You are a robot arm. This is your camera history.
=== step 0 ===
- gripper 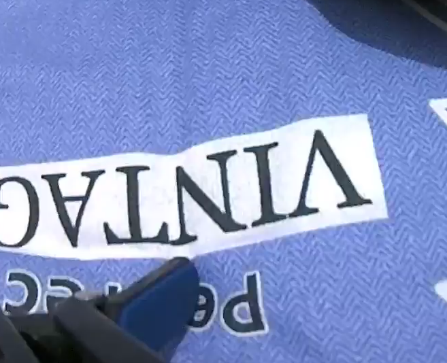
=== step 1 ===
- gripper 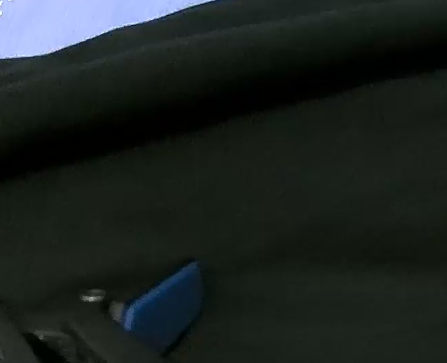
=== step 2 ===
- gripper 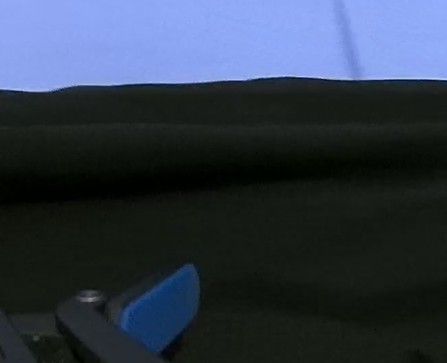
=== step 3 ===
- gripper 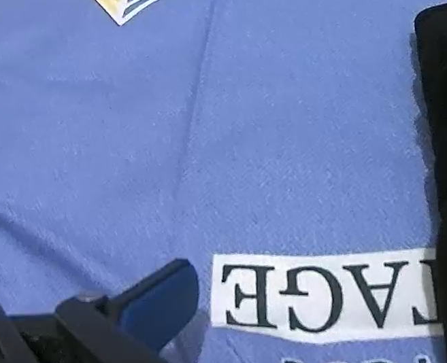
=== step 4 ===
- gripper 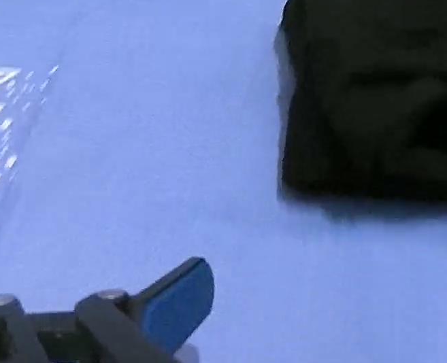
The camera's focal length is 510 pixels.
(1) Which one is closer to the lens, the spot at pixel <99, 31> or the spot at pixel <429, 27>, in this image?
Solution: the spot at pixel <429, 27>
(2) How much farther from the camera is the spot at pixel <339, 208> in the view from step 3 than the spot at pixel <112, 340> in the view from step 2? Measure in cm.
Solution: 11.7 centimeters
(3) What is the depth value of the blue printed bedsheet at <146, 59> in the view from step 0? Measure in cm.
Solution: ~20.0 centimeters
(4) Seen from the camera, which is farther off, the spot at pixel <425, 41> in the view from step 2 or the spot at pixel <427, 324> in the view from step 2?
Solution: the spot at pixel <425, 41> in the view from step 2
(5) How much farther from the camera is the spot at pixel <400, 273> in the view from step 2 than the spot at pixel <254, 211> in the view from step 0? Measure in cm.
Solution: 4.6 centimeters
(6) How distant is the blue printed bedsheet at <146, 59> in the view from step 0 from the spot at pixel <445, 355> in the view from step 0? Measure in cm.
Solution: ~15.3 centimeters
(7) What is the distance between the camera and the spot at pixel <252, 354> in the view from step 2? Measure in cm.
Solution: ~18.7 centimeters
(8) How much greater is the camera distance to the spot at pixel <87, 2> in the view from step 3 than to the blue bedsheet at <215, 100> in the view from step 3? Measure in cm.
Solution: ~6.2 centimeters
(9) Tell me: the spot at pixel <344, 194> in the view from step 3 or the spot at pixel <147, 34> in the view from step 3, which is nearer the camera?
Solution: the spot at pixel <344, 194> in the view from step 3
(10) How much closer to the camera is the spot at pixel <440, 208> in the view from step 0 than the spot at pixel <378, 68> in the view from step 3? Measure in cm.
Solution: 8.6 centimeters
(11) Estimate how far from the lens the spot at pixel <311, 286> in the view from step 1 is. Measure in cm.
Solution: ~13.5 centimeters
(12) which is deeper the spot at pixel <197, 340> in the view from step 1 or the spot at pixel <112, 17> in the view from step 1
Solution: the spot at pixel <112, 17> in the view from step 1
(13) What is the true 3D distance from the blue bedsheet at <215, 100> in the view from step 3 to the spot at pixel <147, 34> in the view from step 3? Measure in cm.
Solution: ~6.9 centimeters
